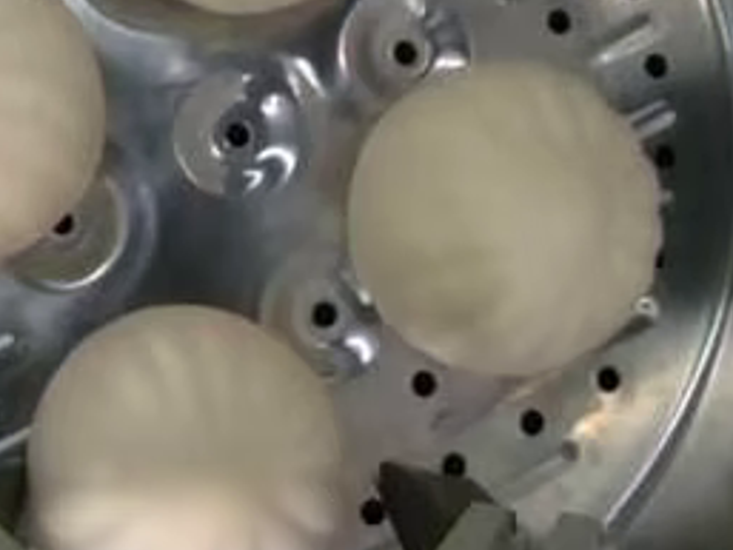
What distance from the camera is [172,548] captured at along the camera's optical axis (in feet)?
0.710

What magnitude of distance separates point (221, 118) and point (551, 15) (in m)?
0.096

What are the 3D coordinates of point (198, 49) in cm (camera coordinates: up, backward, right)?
(5.9, -24.1, -4.4)

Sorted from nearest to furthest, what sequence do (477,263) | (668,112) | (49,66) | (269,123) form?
(49,66) → (477,263) → (269,123) → (668,112)

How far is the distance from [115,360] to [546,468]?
0.118 meters

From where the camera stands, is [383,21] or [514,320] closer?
[514,320]

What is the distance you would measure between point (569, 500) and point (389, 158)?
106 mm

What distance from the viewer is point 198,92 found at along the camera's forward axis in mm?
241

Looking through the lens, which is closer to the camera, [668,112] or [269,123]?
[269,123]

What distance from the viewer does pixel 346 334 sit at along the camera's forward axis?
250 mm

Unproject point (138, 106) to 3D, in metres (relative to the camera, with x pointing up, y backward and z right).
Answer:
(0.044, -0.237, -0.059)

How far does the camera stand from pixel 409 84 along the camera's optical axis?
0.840ft

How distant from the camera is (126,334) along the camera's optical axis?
0.752 ft

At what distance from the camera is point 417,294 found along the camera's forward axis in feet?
0.743

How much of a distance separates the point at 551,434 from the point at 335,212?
0.082 metres

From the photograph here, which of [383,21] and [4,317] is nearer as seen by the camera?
[4,317]

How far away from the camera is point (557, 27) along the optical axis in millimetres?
274

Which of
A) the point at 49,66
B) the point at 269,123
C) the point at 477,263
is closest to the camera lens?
the point at 49,66

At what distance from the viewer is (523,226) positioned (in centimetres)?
21.7

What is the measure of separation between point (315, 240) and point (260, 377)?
0.131 ft

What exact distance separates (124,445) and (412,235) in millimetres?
85

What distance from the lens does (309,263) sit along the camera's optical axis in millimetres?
248

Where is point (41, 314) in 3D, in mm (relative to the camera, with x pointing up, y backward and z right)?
(-10, -228, -83)
